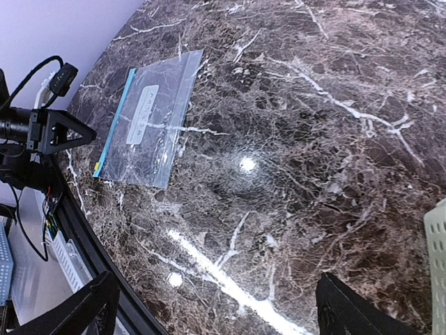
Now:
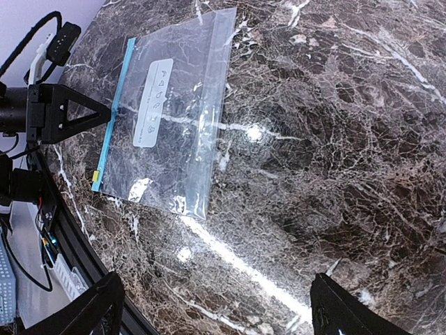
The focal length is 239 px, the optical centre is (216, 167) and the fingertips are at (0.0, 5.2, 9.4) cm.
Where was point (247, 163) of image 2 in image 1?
[195, 150]
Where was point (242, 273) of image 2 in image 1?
[186, 224]
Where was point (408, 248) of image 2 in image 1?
[301, 203]
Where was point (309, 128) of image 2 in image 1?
[235, 127]
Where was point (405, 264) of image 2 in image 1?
[300, 216]
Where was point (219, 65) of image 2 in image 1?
[186, 90]
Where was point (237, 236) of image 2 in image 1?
[185, 198]
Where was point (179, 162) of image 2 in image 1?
[154, 153]
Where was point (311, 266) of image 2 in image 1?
[230, 217]
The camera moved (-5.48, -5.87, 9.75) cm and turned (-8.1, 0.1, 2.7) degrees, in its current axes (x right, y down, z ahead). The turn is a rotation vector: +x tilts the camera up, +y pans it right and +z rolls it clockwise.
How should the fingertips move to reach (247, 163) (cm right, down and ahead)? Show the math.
In image 1: (195, 150)
Lens distortion: small
With the camera's turn undone = (195, 150) rotated by (8.1, -0.1, -2.7) degrees = (193, 117)
Parallax in x = 193 − 247 = -54 px
Pixels from centre = 193 − 216 = -23 px
Depth = (focal length × move right − pixels from centre × move ahead) / parallax = (239 × (-5.48) − (-23) × 9.75) / (-54) = (-1309.72 − (-224.25)) / (-54) = -1085.47 / (-54) = 20.1 cm
Right of the camera = (x − centre x) × depth / focal length = (247 − 216) × 20.1 / 239 = 2.6 cm
Down from the camera = (y − centre y) × depth / focal length = (163 − 167) × 20.1 / 239 = -0.3 cm
Offset = (right, down, depth) − fingertips = (2.6, -0.3, 20.1) − (0.0, 5.2, 9.4) = (2.6, -5.5, 10.7) cm
Would closing now pinch that exact spot? no
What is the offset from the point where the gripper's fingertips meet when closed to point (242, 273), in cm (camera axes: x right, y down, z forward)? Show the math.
In image 1: (186, 224)
Lens distortion: too large to triangulate
Depth by eye ≈ 18.4 cm
Right of the camera ≈ 2.1 cm
Down from the camera ≈ 8.7 cm
Offset = (right, down, depth) − fingertips = (2.1, 8.7, 18.4) − (0.0, 5.2, 9.4) = (2.1, 3.5, 9.0) cm
Would closing now pinch that exact spot? no
